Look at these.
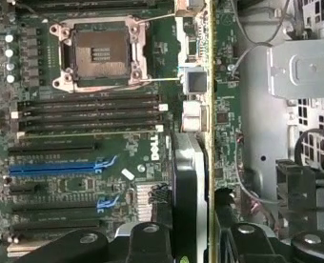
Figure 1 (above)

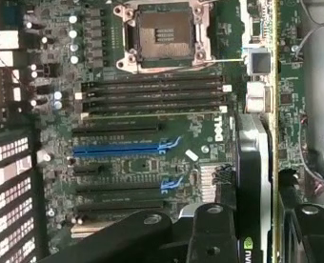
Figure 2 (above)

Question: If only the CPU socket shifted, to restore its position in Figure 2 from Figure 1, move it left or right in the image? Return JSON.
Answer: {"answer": "right"}

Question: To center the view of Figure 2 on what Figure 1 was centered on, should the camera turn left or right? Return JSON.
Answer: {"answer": "right"}

